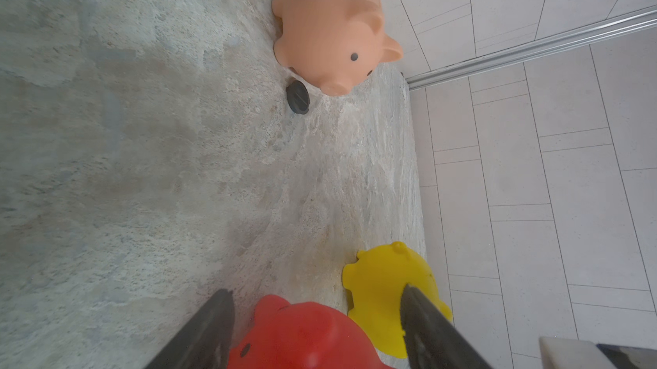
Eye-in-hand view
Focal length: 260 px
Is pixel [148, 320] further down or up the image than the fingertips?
Down.
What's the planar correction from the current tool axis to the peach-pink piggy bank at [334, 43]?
1.3 cm to the right / 6.2 cm up.
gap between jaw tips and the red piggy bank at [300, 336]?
6.7 cm.
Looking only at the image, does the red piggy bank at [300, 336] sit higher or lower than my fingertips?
Lower.
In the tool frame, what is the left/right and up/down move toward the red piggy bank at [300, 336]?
1.0 cm to the left / 6.3 cm down.
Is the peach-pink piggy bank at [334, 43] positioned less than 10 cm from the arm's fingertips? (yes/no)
No.
